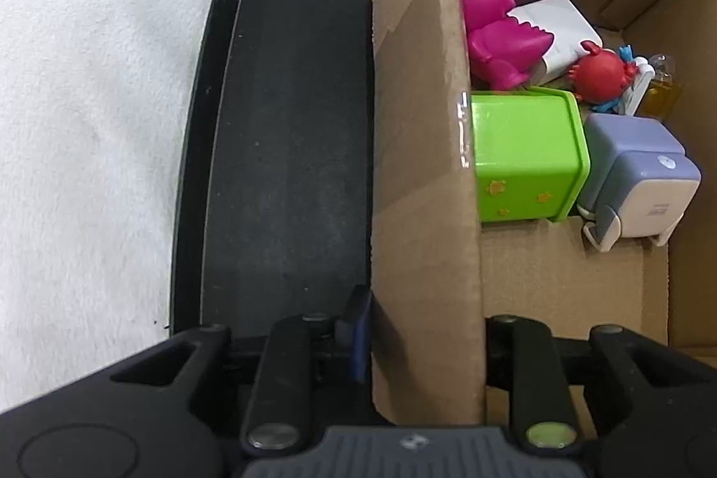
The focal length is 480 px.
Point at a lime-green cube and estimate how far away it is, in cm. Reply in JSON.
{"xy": [530, 137], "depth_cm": 16.2}
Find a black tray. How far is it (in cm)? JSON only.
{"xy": [271, 223], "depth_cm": 18.5}
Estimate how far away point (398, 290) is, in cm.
12.9
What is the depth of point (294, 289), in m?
0.180
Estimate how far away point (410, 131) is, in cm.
12.6
